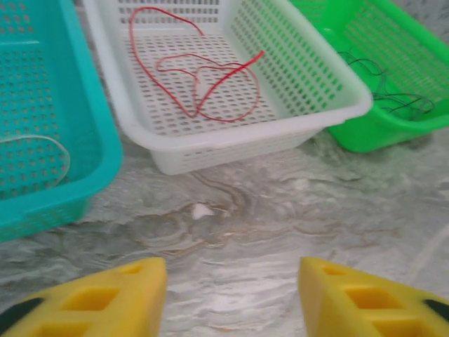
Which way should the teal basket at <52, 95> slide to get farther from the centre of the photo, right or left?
left
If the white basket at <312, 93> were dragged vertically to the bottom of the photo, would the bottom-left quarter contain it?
no
